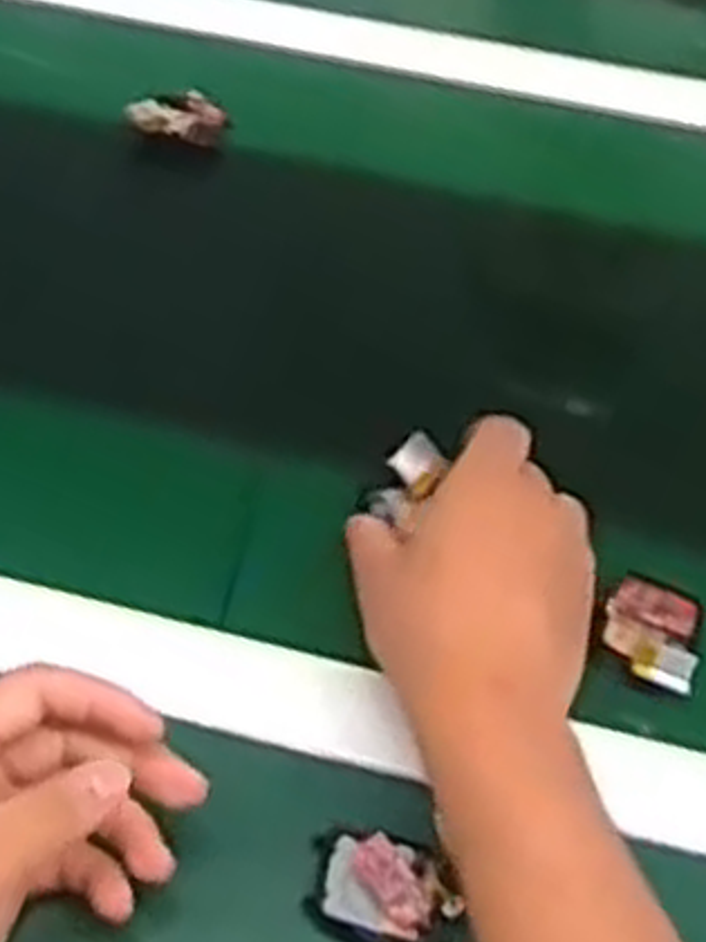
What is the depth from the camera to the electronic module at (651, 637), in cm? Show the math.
Opposite edges: (654, 581), (654, 690)
Physical size parallel to the image plane ~ 4.4 cm
Apparent size = 690 - 581 = 109 px
Focal length ~ 1520 px
Distance from the camera = focal length * physical size / apparent size = 1520 * 4.4 / 109 = 61.4 cm
